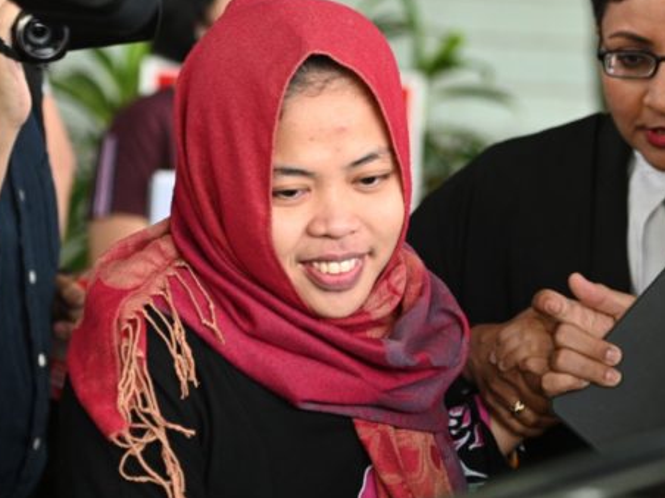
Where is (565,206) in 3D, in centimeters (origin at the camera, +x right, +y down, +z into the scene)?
(39, -7, 302)

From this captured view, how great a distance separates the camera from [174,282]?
2.46 m

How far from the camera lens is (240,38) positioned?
8.23 feet

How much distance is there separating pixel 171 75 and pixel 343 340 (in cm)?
324

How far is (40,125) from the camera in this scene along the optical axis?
3.14 metres

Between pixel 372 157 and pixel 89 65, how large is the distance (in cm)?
565

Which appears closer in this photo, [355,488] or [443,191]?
[355,488]

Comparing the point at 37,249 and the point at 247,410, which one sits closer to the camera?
the point at 247,410

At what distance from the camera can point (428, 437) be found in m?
2.55

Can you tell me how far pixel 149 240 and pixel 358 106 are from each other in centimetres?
36

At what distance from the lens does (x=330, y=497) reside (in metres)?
2.43

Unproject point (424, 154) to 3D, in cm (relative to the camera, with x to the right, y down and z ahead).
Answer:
(38, -39, 744)

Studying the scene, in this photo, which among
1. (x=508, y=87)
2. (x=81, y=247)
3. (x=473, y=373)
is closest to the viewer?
(x=473, y=373)

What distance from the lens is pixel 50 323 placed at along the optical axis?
303 centimetres

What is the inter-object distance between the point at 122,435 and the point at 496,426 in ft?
2.23

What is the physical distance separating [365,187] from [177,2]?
2.62 meters

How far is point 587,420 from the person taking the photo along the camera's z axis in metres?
2.55

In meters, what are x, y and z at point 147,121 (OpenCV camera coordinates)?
(-0.51, -0.36, 4.94)

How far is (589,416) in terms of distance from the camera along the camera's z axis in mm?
2553

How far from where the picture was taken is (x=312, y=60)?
8.16ft

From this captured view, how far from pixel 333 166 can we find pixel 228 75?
20cm

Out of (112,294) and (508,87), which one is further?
(508,87)

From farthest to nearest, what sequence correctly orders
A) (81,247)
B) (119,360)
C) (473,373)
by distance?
(81,247), (473,373), (119,360)
